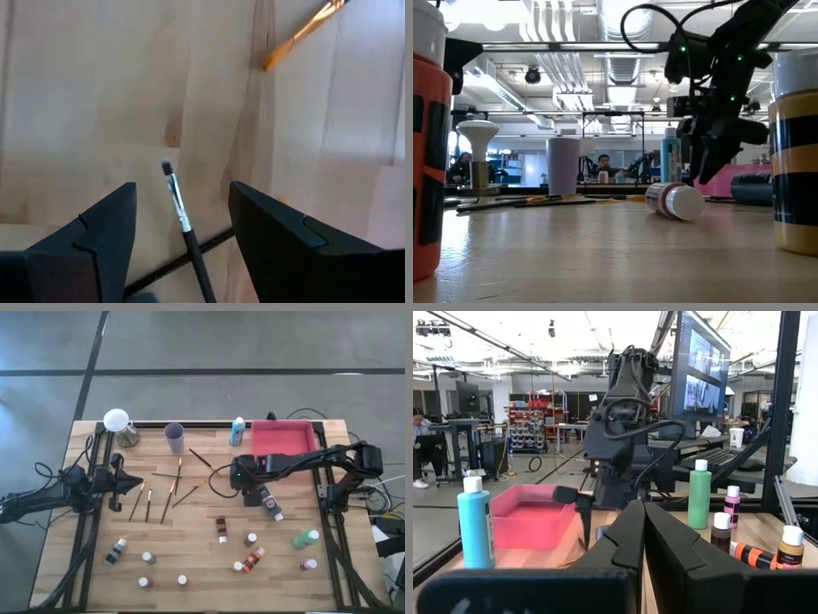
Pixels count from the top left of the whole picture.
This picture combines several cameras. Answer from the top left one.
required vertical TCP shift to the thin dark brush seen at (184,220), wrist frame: down 3 cm
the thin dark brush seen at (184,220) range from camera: 14 cm
